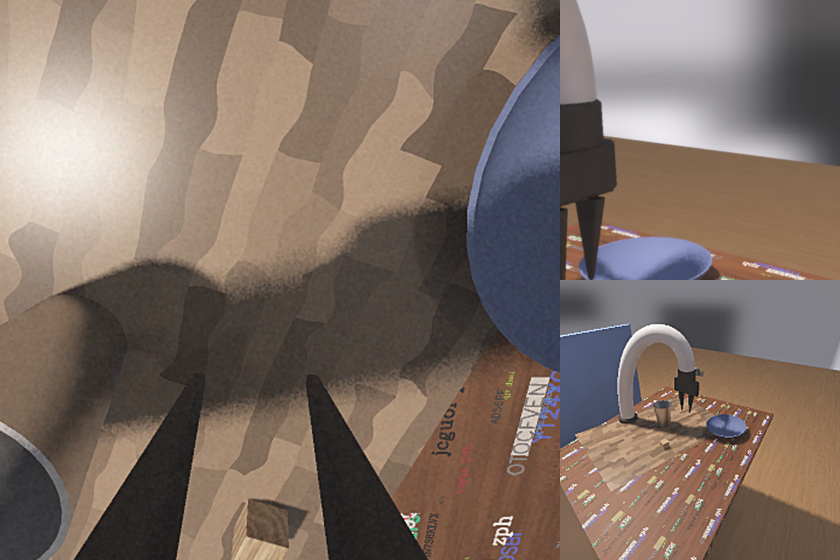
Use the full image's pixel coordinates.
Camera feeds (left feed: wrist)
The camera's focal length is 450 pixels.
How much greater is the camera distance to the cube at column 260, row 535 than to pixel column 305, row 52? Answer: 3.1 inches.
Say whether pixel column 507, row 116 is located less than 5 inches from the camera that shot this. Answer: Nope.
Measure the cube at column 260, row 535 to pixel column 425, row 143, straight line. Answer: 9.5 inches.
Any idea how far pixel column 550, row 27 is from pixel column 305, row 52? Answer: 4.1 inches.
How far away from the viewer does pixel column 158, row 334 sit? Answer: 9.8 inches.
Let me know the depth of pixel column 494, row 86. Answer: 8.0 inches.
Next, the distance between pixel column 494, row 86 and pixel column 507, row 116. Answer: 1.5 inches.
